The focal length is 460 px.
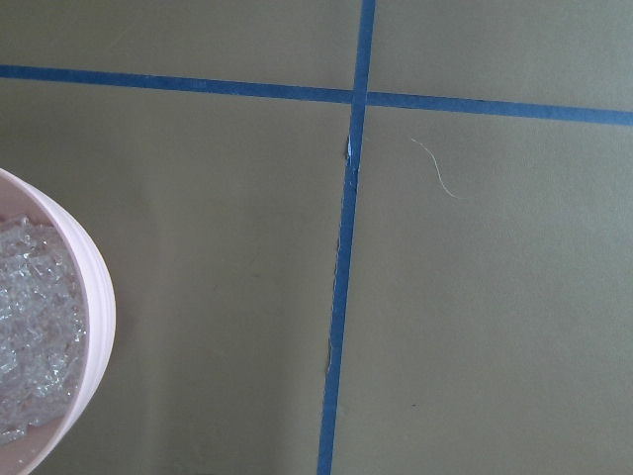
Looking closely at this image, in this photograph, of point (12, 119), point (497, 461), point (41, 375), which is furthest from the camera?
point (12, 119)

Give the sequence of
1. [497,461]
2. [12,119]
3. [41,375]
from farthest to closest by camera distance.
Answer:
1. [12,119]
2. [497,461]
3. [41,375]

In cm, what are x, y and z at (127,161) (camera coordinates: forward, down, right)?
(34.5, -5.6, -14.4)

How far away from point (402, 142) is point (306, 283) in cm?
12.5

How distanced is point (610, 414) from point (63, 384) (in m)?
0.376

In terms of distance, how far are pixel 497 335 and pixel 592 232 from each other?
0.334 ft

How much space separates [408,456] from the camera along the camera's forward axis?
1.081 ft

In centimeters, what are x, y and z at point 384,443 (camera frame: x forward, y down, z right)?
(33.1, 15.0, 4.8)

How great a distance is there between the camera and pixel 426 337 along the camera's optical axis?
0.332m

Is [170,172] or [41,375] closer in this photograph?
[41,375]

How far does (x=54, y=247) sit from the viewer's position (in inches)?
12.25

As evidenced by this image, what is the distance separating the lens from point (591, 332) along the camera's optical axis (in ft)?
1.072

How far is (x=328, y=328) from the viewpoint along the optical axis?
1.099 ft

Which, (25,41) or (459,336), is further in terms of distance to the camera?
(25,41)

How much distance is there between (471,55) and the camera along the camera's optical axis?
336 millimetres

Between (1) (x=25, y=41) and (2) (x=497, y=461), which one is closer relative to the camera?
(2) (x=497, y=461)

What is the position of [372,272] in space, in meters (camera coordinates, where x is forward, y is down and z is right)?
(0.335, 0.027, 0.040)

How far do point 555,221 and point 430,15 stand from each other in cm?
17.6

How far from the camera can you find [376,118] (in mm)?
337

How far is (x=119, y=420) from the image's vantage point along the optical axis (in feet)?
1.113

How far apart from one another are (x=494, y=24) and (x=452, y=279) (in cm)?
19.0

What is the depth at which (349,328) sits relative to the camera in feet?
1.097

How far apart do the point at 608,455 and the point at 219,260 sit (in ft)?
1.027
